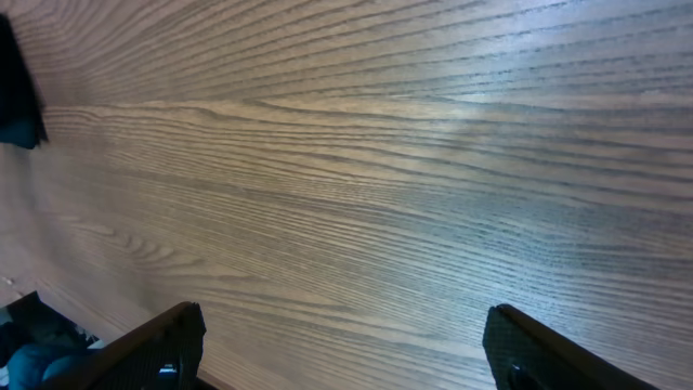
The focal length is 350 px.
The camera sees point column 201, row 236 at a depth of 0.36 m.
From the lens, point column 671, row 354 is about 0.18 m away.
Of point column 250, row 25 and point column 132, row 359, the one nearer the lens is point column 132, row 359.
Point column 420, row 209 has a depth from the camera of 0.22 m.
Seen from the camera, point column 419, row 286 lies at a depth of 0.24 m.
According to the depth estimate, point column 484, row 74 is 0.18 m from the camera.
